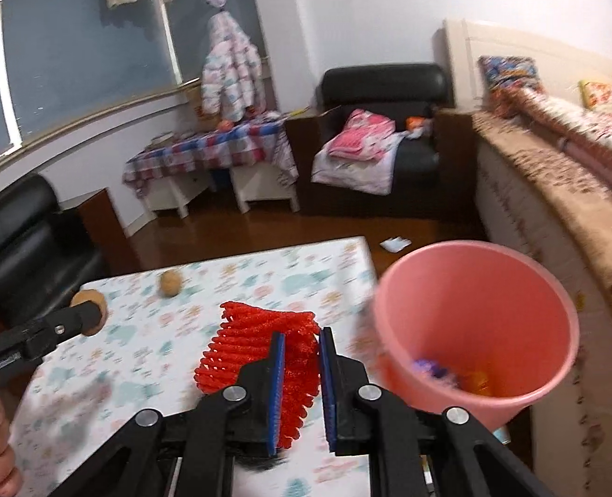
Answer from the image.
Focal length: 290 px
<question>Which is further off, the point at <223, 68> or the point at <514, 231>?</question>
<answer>point at <223, 68></answer>
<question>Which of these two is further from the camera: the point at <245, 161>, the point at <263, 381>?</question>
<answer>point at <245, 161></answer>
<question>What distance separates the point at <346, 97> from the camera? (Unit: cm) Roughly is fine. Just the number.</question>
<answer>160</answer>
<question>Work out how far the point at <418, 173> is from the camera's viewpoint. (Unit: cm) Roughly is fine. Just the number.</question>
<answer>122</answer>
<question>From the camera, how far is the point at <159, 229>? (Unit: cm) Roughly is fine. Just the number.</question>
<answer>191</answer>
